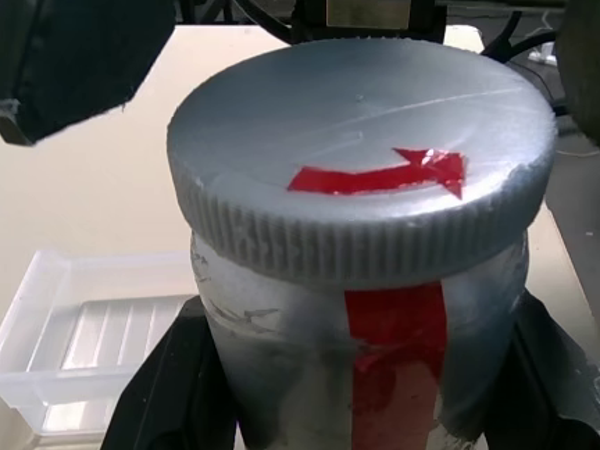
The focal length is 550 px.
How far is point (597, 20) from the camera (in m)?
0.088
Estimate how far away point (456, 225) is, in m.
0.067
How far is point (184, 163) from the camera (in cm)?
7.6
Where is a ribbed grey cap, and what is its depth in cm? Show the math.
Position in the image: (363, 175)
Edge pixels: (171, 163), (550, 163)
Size in pixels = 550 - 171 = 379 px
Physical size ≈ 5.3 cm
Distance = focal length · physical size / size in pixels = 550 · 5.3 / 379 = 7.7 cm
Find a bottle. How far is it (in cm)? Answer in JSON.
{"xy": [360, 357], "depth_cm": 7.9}
